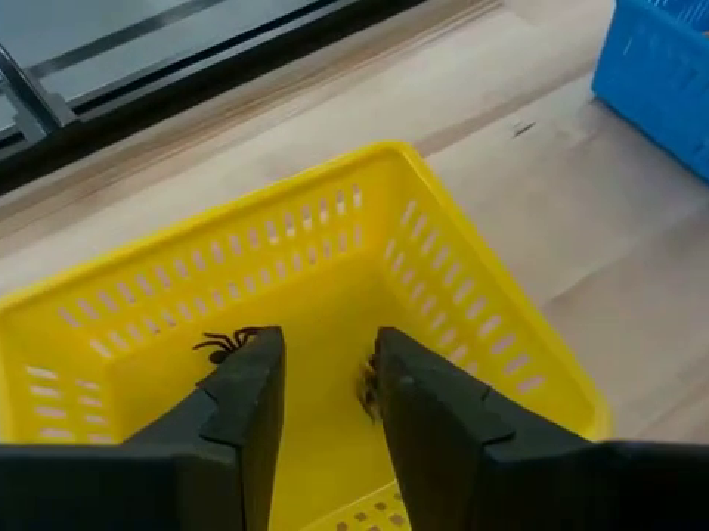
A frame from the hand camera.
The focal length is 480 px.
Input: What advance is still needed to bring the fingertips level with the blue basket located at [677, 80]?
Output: about 11.8 centimeters
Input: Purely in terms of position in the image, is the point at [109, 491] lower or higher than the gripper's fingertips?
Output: lower
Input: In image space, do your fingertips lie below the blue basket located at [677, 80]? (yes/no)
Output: yes
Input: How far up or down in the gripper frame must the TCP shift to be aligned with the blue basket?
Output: up 6.2 centimeters
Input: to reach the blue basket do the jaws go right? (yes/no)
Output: yes
